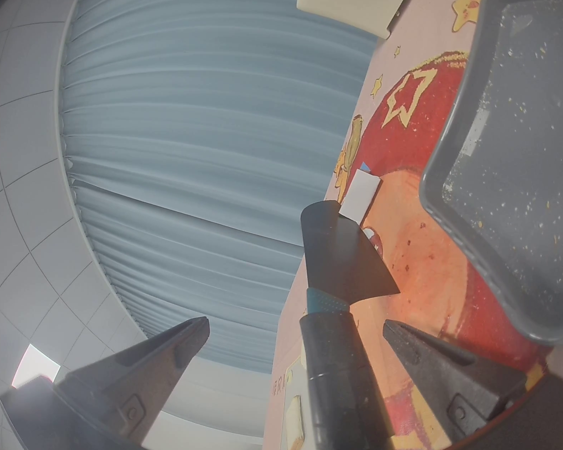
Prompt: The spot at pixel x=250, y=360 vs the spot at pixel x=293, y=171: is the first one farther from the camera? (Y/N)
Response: Y

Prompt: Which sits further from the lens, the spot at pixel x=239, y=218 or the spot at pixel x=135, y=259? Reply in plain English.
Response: My answer is the spot at pixel x=135, y=259.

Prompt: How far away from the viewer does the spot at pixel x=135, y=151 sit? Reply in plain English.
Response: 0.95 meters from the camera.

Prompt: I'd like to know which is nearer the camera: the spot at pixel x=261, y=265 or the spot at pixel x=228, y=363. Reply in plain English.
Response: The spot at pixel x=261, y=265, I think.

